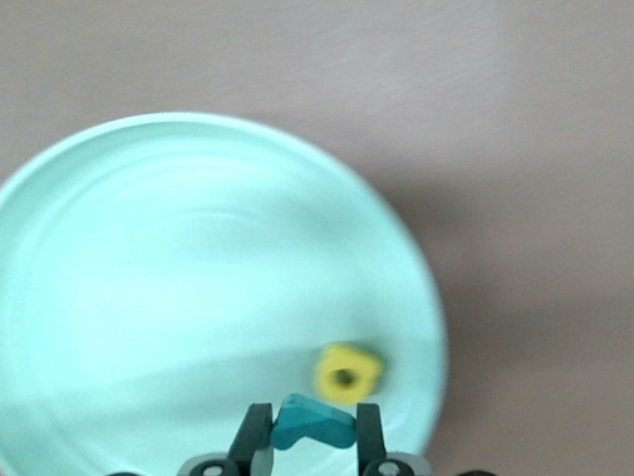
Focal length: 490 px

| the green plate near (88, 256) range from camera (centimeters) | 21.2 |
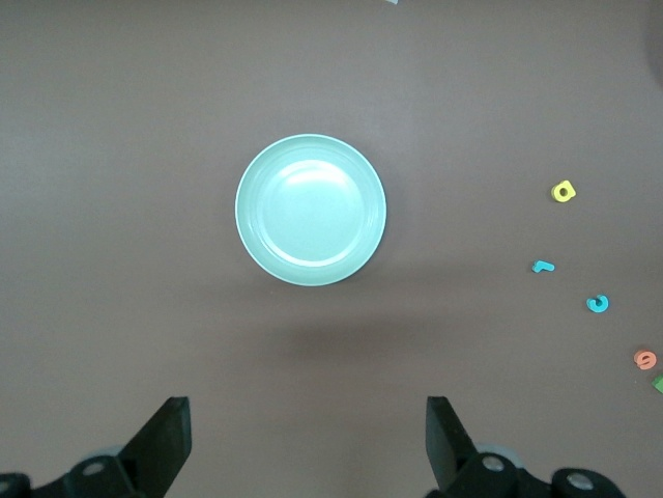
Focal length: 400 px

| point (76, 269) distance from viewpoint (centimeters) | 57.7 |
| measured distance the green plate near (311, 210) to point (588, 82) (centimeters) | 39.3 |
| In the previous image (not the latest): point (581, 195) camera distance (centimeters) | 19.9 |
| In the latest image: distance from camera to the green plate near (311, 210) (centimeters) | 54.5 |
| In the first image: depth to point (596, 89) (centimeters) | 19.1 |
